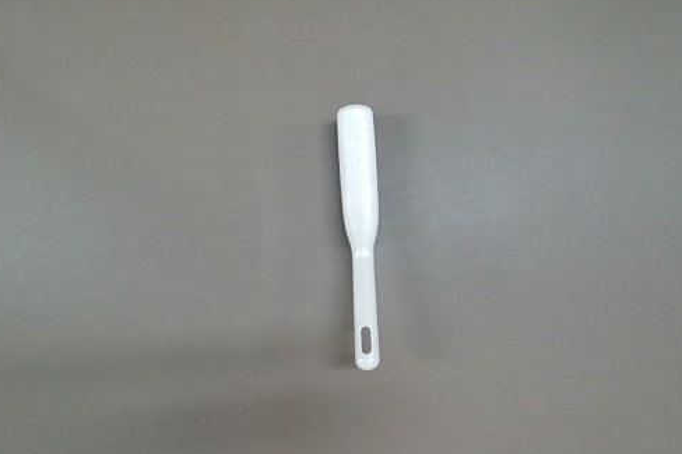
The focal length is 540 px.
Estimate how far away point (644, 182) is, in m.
0.614
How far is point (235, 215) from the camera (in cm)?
61.9
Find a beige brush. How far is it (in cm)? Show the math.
Location: (359, 225)
Edges: (353, 105), (371, 370)
Size in pixels = √((371 − 353)² + (370 − 105)²) = 266 px
Physical size ≈ 27.3 cm
Distance from the camera = focal length × physical size ÷ size in pixels = 540 × 27.3 ÷ 266 = 55.4 cm
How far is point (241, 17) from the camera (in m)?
0.607
